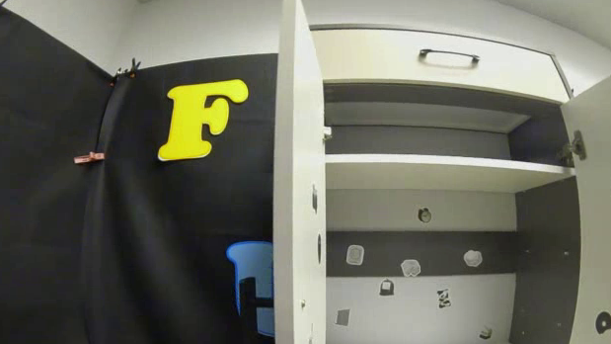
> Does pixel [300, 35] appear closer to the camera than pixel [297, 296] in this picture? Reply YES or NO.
NO.
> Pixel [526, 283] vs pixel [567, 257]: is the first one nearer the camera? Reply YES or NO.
NO.
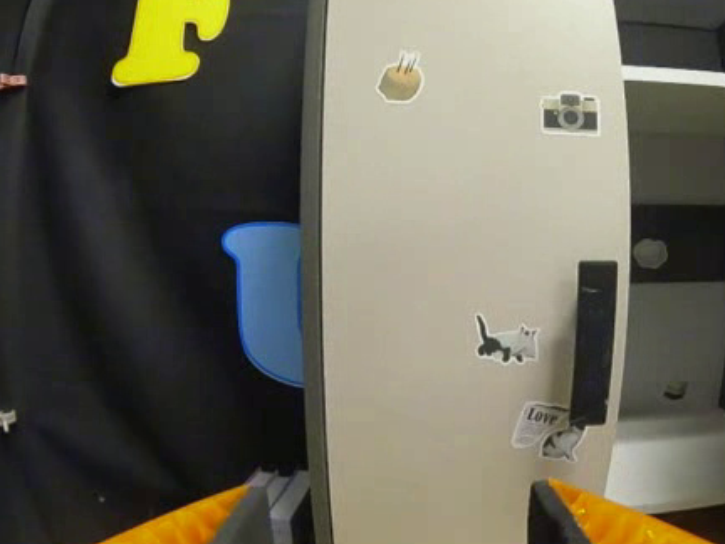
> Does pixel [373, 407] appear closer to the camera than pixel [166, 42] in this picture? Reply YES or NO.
YES.
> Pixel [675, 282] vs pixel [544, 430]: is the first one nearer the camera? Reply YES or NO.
NO.
